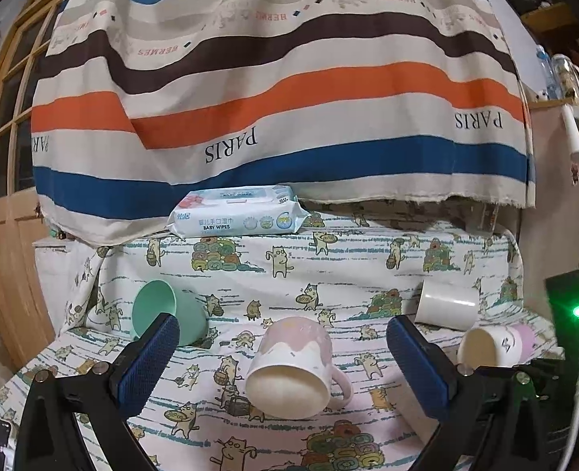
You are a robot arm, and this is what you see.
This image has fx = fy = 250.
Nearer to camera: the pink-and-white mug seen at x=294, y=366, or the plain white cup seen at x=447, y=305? The pink-and-white mug is nearer the lens.
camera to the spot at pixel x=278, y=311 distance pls 39.9 cm, roughly.
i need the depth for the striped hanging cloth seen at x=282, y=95 Looks like 38.9 cm.
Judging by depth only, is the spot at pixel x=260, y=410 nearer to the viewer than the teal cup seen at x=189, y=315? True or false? true
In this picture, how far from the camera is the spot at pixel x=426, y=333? Maybe 34.9 cm.
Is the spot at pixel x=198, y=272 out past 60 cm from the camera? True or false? false
